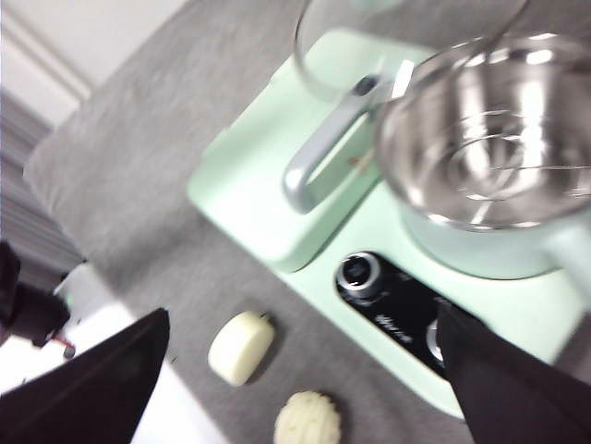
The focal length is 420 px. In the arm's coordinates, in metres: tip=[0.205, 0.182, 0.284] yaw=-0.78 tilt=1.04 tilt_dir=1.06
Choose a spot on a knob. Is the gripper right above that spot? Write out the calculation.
Knob: pixel (360, 279)
Spot straight below the gripper: (441, 440)
Gap right in the picture ~ -0.030 m
Gap up in the picture ~ 0.101 m
Picture right, in the arm's axes = (cos(yaw), sin(yaw)) = (cos(-0.78), sin(-0.78)) = (0.711, -0.703)
Picture up, in the arm's axes = (-sin(yaw), cos(yaw)) = (0.703, 0.711)
Move = gap right * picture right + gap up * picture up = -0.030 * (0.711, -0.703) + 0.101 * (0.703, 0.711) = (0.050, 0.093) m
Target = tip + move = (0.205, 0.182) + (0.050, 0.093) = (0.255, 0.275) m
Length of the move = sqrt(0.050**2 + 0.093**2) = 0.106 m
Lined up (within 0.02 m)? 0.106 >= 0.02, so no
